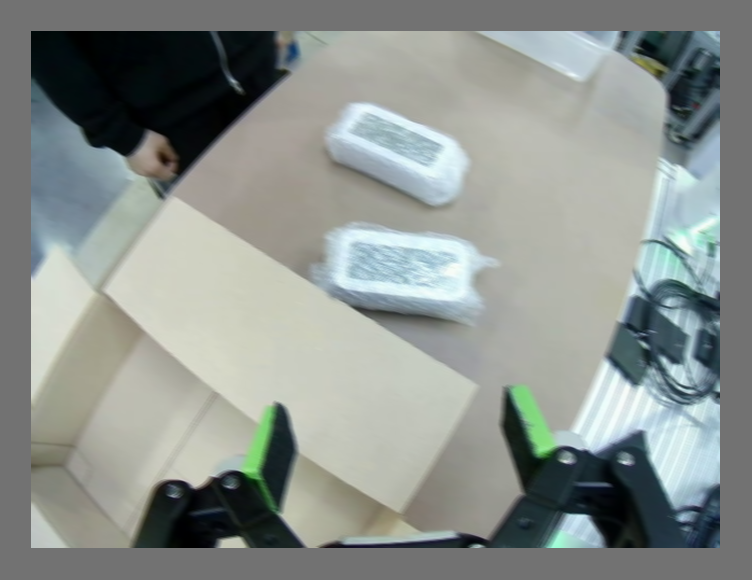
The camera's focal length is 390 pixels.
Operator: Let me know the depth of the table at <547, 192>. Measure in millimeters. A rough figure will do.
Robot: 580
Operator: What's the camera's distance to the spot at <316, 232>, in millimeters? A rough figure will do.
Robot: 497
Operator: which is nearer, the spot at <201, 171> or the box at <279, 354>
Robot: box at <279, 354>
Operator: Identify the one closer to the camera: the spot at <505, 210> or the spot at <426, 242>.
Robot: spot at <426, 242>
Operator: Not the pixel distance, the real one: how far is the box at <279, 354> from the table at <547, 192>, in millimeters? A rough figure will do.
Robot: 502
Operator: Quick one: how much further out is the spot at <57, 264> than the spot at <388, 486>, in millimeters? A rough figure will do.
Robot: 65
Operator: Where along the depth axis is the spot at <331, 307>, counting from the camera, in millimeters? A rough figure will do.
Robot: 344
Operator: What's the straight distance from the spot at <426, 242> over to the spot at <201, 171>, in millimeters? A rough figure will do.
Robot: 336
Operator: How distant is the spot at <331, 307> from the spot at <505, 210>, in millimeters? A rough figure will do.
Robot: 346
